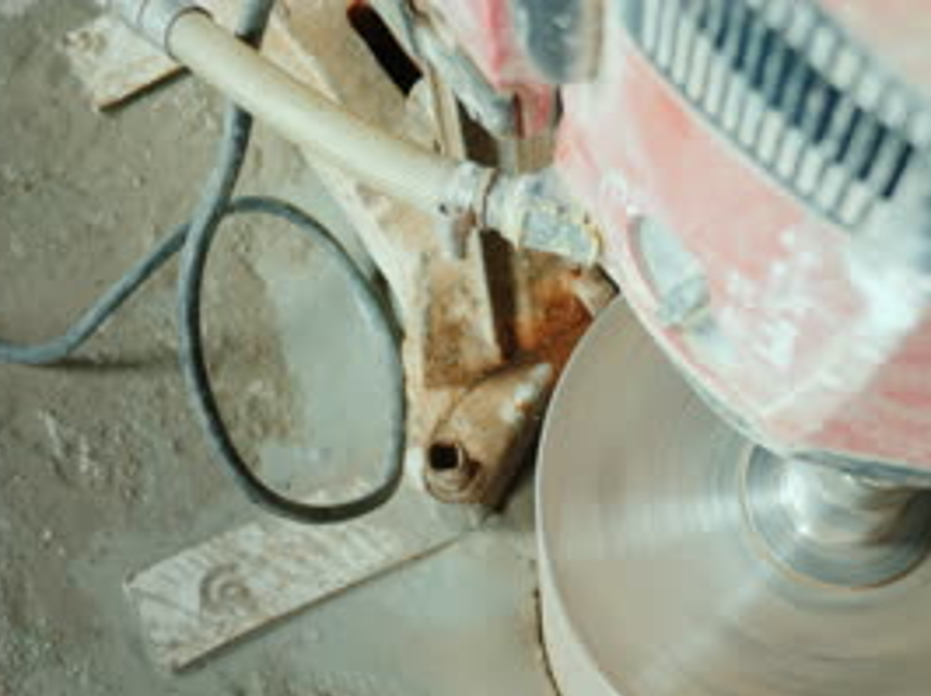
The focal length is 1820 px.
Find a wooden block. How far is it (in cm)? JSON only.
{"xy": [278, 575], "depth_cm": 81.4}
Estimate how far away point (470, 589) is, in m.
0.82
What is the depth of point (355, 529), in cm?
82.1
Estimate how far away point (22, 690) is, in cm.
81.8
